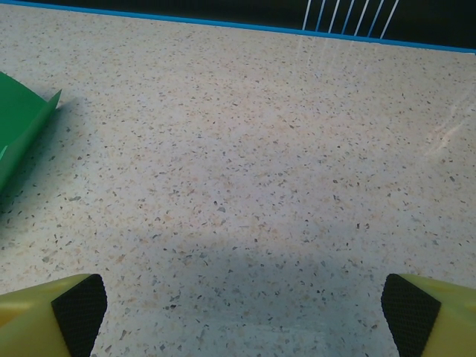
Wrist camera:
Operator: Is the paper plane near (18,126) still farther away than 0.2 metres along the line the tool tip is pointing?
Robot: no
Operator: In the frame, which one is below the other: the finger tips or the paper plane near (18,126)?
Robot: The finger tips appear below the paper plane near (18,126) in the frame.
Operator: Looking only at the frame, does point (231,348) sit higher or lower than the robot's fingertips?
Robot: Point (231,348) is lower in the frame.
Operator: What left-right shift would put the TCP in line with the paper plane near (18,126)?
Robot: Just about 6.5 inches left.
